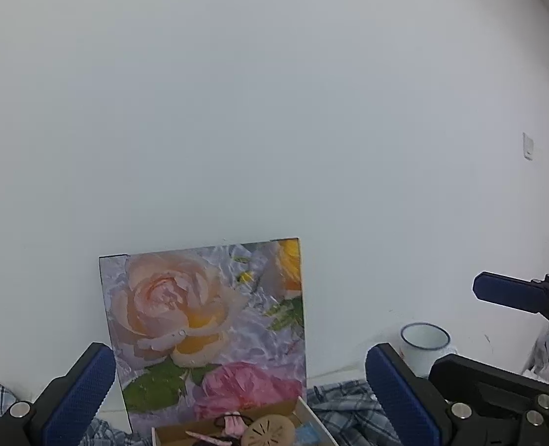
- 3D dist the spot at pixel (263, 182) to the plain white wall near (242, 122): 3.9in
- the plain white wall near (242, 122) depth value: 17.4in
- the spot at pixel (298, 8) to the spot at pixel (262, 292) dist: 20.1in
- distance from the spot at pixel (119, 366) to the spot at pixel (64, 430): 15.3in
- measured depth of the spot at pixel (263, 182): 18.2in
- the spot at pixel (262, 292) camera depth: 17.2in
